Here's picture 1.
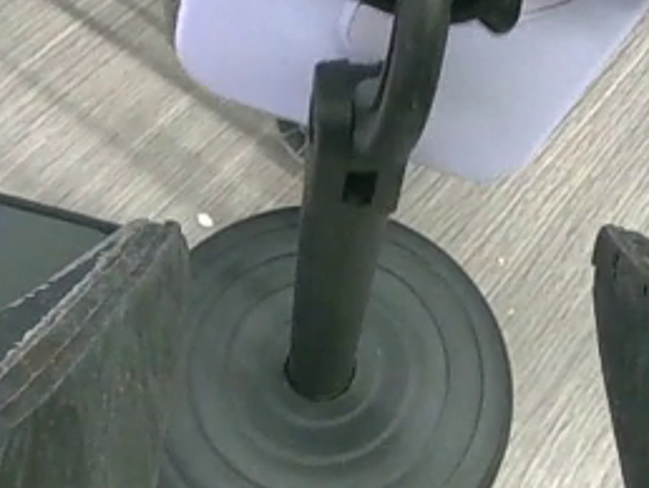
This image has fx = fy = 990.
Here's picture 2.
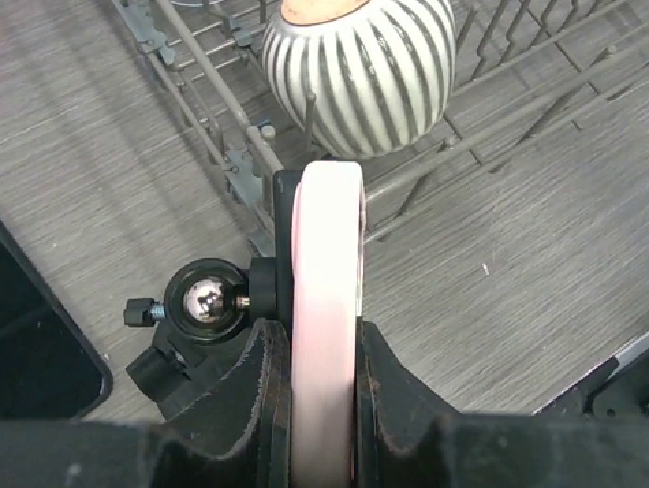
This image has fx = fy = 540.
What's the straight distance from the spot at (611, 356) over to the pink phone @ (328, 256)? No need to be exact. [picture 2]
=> 13 in.
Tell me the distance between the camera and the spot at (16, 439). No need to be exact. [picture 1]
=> 3 in.
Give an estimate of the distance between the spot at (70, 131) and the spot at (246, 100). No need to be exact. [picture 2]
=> 5 in.
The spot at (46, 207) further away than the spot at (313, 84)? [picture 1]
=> Yep.
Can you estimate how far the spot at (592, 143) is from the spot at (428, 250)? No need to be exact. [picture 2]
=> 6 in.
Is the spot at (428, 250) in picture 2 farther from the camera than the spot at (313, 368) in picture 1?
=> Yep.
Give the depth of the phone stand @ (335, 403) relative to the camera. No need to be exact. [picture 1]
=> 11 in.
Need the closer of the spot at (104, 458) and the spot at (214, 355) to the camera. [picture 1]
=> The spot at (104, 458).
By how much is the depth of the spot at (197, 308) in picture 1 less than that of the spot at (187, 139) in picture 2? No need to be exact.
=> 3 in.
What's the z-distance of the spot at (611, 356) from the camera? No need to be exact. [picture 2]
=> 14 in.
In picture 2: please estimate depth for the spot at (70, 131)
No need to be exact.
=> 14 in.
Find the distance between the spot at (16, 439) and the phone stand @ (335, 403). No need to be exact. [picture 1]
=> 8 in.
